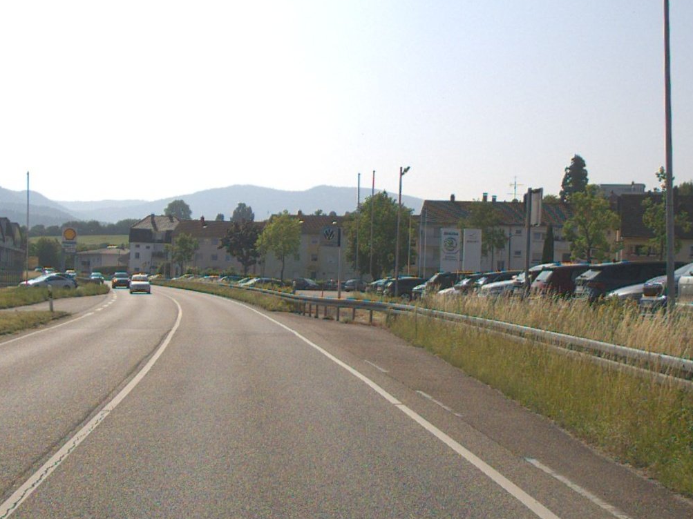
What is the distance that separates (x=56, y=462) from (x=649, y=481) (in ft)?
15.9

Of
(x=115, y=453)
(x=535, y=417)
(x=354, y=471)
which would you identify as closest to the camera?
(x=354, y=471)

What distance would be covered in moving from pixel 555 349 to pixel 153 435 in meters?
6.01

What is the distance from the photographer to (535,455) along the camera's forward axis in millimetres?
10132

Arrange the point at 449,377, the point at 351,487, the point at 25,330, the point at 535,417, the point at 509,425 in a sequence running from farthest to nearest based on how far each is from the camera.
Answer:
the point at 25,330
the point at 449,377
the point at 535,417
the point at 509,425
the point at 351,487

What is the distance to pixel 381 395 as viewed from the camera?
49.7 feet

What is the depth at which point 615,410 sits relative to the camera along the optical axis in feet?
37.2

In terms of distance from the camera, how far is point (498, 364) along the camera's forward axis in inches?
716

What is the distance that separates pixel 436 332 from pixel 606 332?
40.3 feet

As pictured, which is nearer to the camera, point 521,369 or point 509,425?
point 509,425

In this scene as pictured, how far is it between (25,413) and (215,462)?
4248 mm

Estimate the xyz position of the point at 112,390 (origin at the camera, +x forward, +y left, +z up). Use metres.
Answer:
(15.24, 3.23, -1.73)

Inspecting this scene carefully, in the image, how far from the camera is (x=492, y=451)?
10.3 meters

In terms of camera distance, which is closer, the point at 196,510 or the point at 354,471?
the point at 196,510

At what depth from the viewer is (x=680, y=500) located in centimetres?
817

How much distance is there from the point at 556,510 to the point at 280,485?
6.71 feet

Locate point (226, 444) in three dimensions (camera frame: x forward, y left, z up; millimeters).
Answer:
(10555, 1140, -1680)

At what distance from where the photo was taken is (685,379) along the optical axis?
9963 millimetres

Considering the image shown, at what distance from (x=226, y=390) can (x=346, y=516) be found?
8.45 metres

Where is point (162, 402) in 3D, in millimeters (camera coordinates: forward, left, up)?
(13881, 2310, -1707)

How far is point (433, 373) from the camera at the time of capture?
773 inches

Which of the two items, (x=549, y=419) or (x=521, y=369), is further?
(x=521, y=369)

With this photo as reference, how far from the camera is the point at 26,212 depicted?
75255 millimetres
